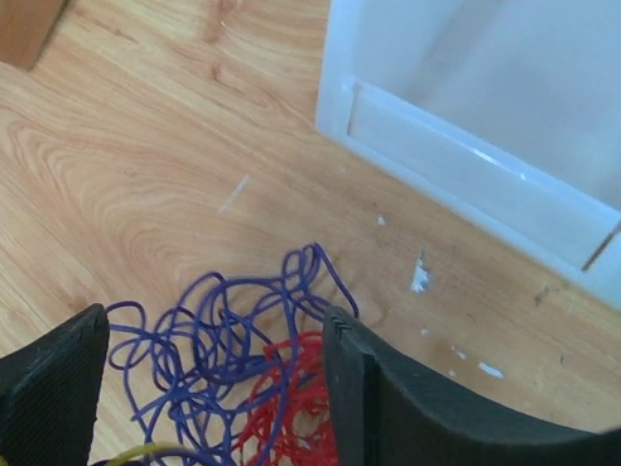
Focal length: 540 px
Which one is more in the foreground, the surface at (357, 56) or the surface at (265, 75)? the surface at (357, 56)
Is the surface at (164, 162) more remote from the camera than the surface at (351, 99)? yes
Which is farther from the spot the photo was taken from, the surface at (419, 119) or the surface at (350, 179)? the surface at (350, 179)
